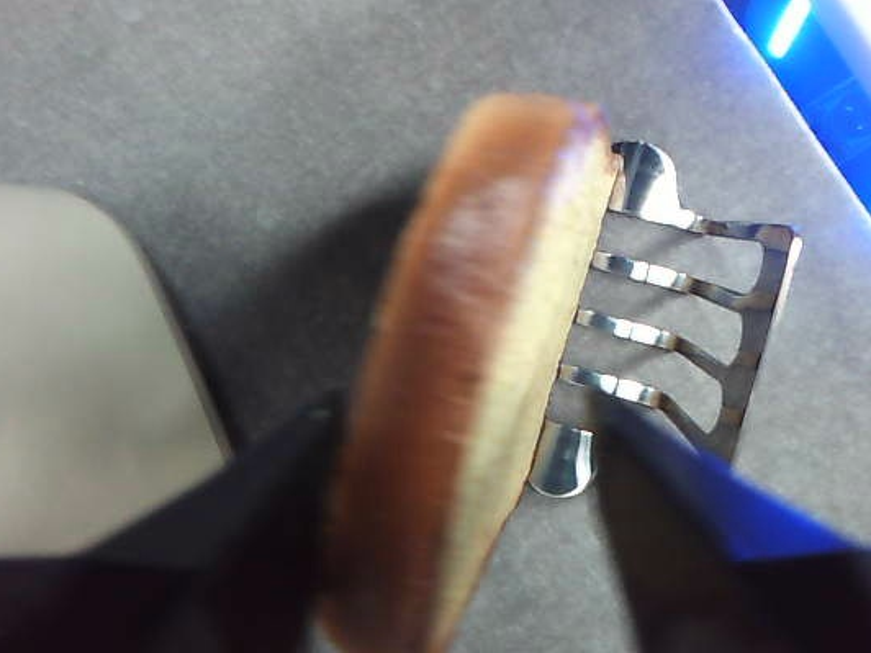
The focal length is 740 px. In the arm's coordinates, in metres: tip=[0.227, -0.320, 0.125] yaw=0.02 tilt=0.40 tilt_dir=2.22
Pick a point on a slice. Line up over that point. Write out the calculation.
Slice: at (488, 272)
Spot straight below the gripper: (465, 411)
Error right in the picture: about 0.012 m
Error up in the picture: about 0.028 m
Picture right, in the arm's axes = (cos(yaw), sin(yaw)) = (cos(0.02), sin(0.02)) = (1.000, 0.020)
Picture up, in the arm's axes = (-sin(yaw), cos(yaw)) = (-0.020, 1.000)
Move = error right * picture right + error up * picture up = 0.012 * (1.000, 0.020) + 0.028 * (-0.020, 1.000) = (0.011, 0.028) m
Target = tip + move = (0.227, -0.320) + (0.011, 0.028) = (0.238, -0.292) m
Distance to move = sqrt(0.011^2 + 0.028^2) = 0.030 m
Lined up to begin with (within 0.02 m)? 0.030 >= 0.02, so no
